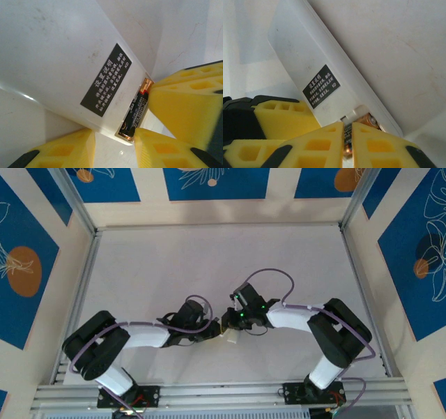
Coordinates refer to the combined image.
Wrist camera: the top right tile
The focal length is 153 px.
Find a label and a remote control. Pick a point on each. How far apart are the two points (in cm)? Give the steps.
Label: at (321, 86), depth: about 10.6 cm
Remote control: at (304, 43), depth: about 10.9 cm
Offset in the image plane: about 3.3 cm
Depth offset = 10.9 - 10.6 = 0.3 cm
Straight-line distance = sqrt(offset in the image plane^2 + depth offset^2) = sqrt(3.3^2 + 0.3^2) = 3.3 cm
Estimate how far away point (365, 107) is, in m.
0.090
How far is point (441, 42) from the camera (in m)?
0.074
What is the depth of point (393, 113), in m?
0.097
